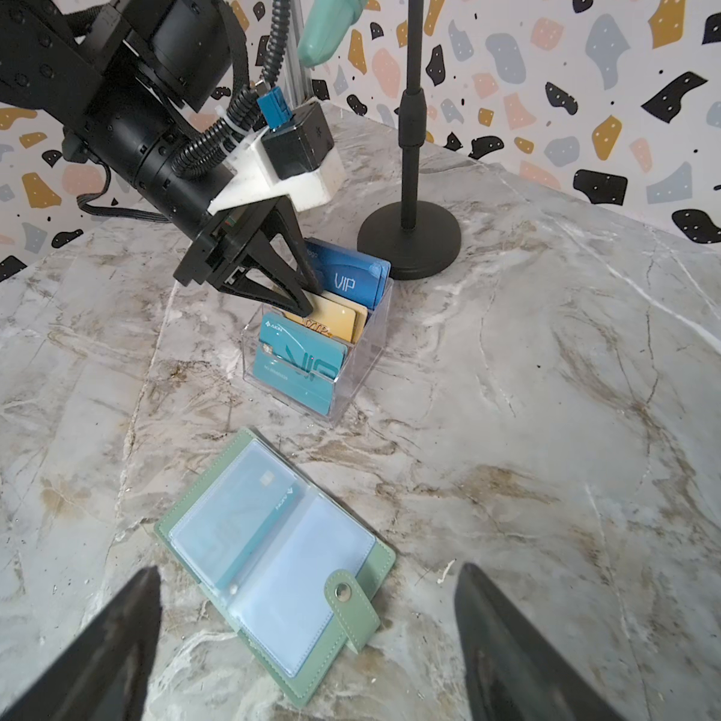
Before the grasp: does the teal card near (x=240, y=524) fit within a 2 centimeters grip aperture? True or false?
False
